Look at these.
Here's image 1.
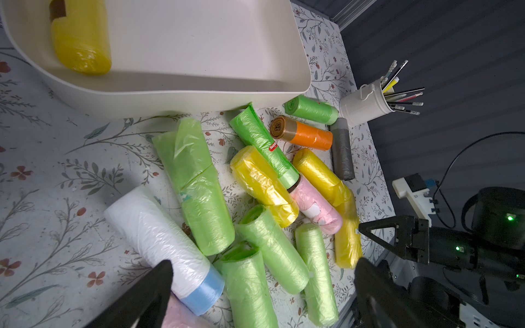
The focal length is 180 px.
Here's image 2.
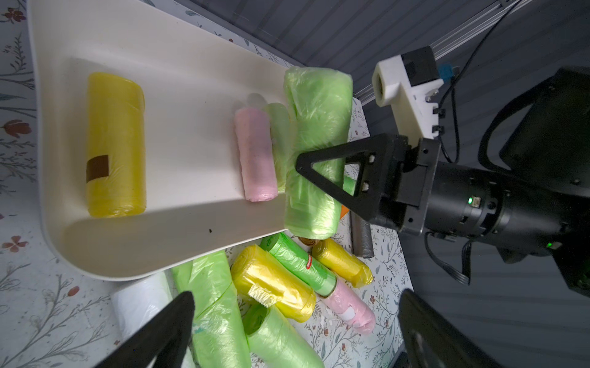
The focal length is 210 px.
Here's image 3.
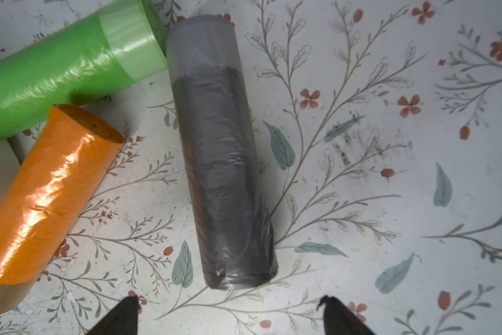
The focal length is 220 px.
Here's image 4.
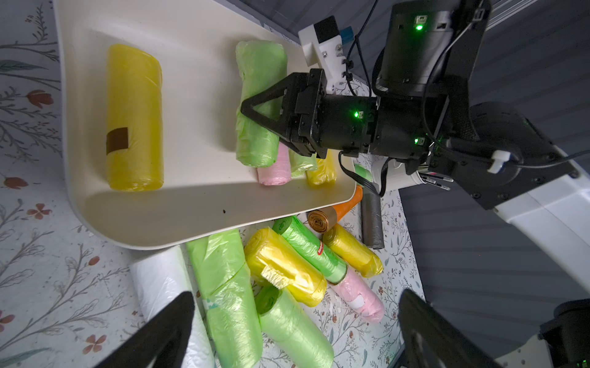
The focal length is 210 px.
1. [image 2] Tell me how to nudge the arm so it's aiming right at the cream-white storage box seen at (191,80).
15.4 cm left / 7.8 cm up
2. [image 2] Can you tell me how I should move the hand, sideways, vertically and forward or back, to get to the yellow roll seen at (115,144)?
16.7 cm left / 3.3 cm up / 12.4 cm forward
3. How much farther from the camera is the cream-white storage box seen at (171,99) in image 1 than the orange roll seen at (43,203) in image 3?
6.2 cm
